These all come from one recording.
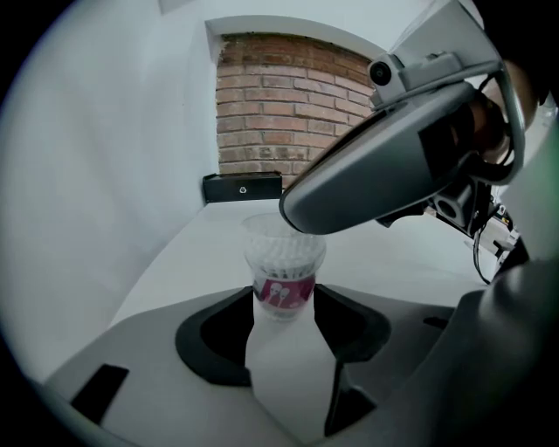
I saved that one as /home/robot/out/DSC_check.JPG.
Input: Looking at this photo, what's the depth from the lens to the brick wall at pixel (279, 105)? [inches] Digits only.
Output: 15.8
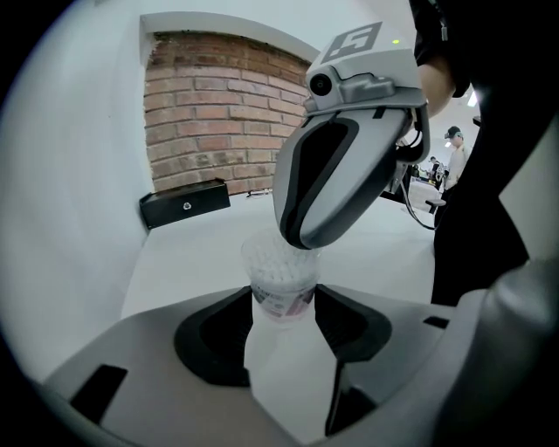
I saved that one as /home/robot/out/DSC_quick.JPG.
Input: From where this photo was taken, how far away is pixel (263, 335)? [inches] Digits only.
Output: 3.8
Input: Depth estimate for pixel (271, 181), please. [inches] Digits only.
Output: 23.4
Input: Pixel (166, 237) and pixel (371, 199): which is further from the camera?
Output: pixel (166, 237)
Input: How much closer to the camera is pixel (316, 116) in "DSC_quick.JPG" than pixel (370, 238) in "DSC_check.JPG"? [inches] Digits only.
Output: 4.8
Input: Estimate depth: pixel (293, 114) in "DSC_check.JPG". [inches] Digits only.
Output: 16.7
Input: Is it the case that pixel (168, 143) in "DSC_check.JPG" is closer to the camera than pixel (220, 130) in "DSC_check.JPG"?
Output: yep
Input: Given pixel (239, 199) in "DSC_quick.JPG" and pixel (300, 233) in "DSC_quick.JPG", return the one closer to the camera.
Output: pixel (300, 233) in "DSC_quick.JPG"
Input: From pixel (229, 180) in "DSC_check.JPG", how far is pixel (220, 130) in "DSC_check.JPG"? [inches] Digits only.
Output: 9.6
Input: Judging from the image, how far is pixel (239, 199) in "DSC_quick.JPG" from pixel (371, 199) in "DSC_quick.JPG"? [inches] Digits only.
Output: 17.3
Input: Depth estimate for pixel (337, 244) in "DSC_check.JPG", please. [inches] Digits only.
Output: 8.1
